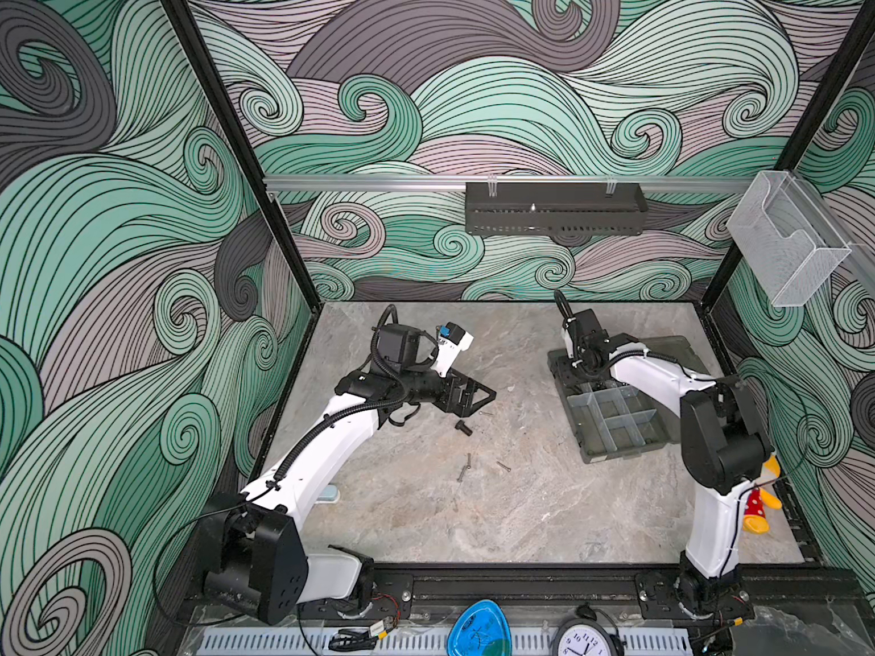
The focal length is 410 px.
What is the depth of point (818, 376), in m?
0.866
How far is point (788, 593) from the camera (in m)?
0.767
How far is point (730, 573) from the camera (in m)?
0.640
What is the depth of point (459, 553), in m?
0.803
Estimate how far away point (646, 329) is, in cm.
117.3
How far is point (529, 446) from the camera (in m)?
0.946
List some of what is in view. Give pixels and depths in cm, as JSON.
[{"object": "white slotted cable duct", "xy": [660, 640], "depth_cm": 71.4}, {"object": "silver long screw", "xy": [469, 456], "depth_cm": 93.2}, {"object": "black base rail", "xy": [766, 595], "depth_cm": 76.3}]
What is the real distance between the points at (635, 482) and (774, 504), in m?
0.253
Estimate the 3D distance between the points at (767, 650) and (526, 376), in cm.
68.4
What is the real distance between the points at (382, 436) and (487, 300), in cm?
51.2
